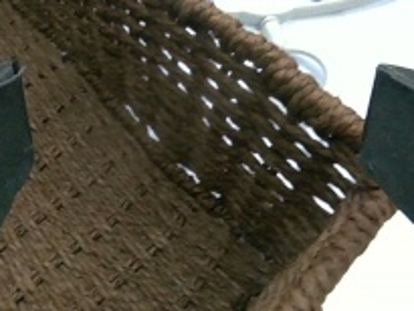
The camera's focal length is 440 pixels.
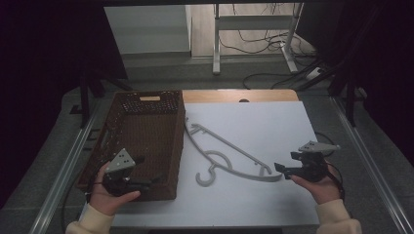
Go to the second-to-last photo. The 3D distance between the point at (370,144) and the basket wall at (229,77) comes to 2.6 inches.
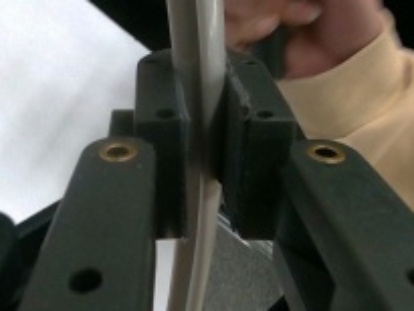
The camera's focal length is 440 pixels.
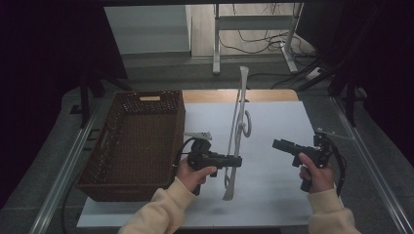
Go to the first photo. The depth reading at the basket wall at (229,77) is 6.2 inches.
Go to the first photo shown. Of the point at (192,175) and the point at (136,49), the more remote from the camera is the point at (192,175).
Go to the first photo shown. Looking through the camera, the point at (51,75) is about 10.5 inches away.
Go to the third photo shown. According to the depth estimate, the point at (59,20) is 14.9 inches from the camera.
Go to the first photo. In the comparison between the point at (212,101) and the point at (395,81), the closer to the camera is the point at (395,81).
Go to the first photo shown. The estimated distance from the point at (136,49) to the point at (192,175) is 2.9 inches.
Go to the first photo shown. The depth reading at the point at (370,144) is 4.0 inches.
